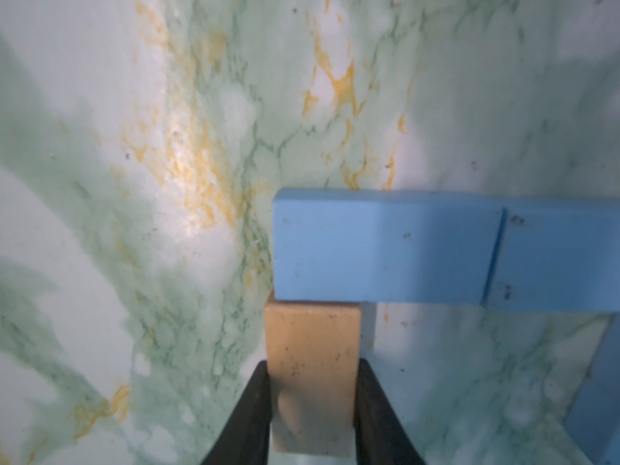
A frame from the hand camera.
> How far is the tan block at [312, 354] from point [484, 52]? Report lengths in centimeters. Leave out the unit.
9.5
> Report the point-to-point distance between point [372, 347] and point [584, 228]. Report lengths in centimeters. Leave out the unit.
7.2
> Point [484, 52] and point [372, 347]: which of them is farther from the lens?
point [372, 347]
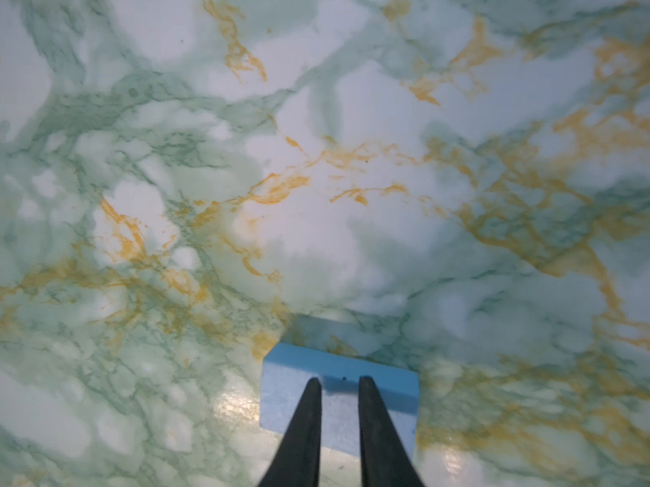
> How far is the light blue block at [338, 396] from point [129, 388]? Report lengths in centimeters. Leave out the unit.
12.3
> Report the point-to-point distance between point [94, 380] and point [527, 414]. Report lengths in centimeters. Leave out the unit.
21.0
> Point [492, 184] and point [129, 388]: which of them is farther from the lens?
point [129, 388]
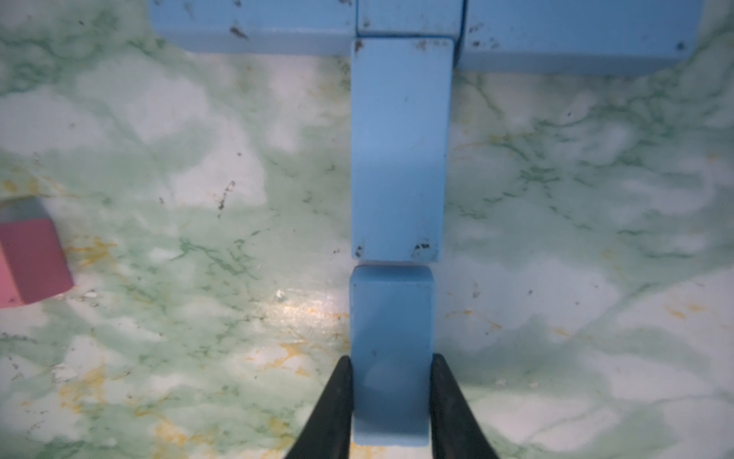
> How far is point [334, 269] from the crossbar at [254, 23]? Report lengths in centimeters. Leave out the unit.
7.8
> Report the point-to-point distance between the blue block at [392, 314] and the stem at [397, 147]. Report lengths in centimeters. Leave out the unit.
4.8
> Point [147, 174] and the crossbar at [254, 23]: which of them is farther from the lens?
point [147, 174]
